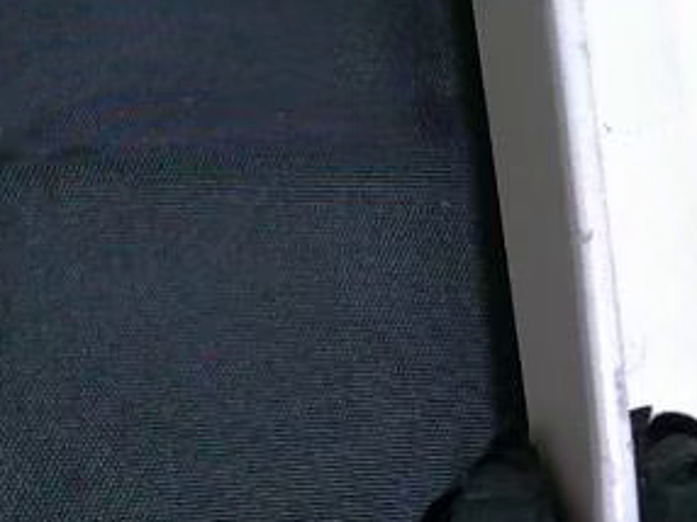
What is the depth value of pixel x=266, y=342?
127 mm
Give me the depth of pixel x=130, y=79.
147 mm
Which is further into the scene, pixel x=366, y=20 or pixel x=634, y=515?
pixel x=366, y=20
